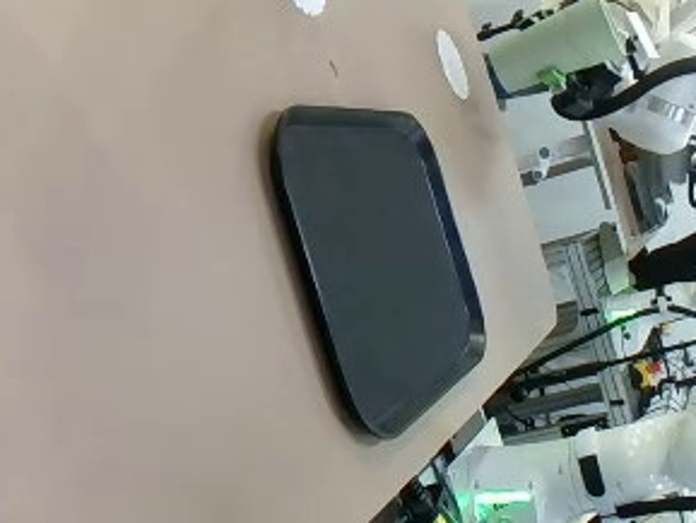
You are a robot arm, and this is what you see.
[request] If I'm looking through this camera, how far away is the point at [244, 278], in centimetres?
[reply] Approx. 57.3 cm.
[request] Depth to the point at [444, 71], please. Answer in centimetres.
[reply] Approx. 113.9 cm.
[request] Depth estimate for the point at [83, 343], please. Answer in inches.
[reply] Approx. 16.2 in.
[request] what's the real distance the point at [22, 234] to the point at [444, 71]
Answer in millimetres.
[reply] Approx. 831 mm.
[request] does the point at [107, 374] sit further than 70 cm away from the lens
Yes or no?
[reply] No.
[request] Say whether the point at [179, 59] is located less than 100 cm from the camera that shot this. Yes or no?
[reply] Yes.
